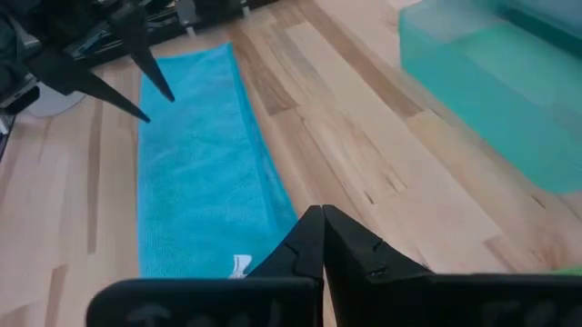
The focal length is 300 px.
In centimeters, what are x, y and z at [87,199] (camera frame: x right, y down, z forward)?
(-23.6, 3.9, 33.8)

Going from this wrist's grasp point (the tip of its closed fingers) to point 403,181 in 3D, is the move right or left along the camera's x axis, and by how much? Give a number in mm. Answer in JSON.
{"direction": "right", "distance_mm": 98}

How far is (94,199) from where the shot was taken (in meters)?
0.336

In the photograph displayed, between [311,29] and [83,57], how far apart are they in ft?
1.301

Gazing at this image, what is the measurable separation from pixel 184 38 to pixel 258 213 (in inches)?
15.74

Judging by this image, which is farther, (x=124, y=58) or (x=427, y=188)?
(x=124, y=58)

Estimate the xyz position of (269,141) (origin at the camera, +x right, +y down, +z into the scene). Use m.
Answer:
(-0.025, -0.028, 0.345)

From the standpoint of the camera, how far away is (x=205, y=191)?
12.37 inches

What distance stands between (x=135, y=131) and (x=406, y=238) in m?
0.359

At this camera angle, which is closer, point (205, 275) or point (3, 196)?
point (205, 275)

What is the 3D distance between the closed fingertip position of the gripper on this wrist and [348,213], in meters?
0.174

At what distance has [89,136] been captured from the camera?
406mm

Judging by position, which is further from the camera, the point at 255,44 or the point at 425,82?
the point at 255,44

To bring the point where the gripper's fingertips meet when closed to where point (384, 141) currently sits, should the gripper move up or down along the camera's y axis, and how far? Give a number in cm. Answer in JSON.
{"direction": "up", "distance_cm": 4.5}

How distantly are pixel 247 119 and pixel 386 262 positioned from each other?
1.066 ft

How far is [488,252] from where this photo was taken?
0.235 metres

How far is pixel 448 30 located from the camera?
1.269 feet

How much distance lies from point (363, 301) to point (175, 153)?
335mm

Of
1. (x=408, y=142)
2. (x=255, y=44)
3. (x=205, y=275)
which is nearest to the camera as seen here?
(x=205, y=275)

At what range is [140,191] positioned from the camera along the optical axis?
33.1cm

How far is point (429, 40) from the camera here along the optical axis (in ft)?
1.046

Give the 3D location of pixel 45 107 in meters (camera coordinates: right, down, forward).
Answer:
(-0.377, -0.089, 0.448)

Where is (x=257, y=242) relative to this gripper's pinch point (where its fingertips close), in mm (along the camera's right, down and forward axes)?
(-41, 52, 159)

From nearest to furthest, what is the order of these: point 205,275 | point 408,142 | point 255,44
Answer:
point 205,275 < point 408,142 < point 255,44

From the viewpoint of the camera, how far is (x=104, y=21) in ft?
0.794

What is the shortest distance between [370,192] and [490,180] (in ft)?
0.363

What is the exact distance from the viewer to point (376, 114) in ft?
1.128
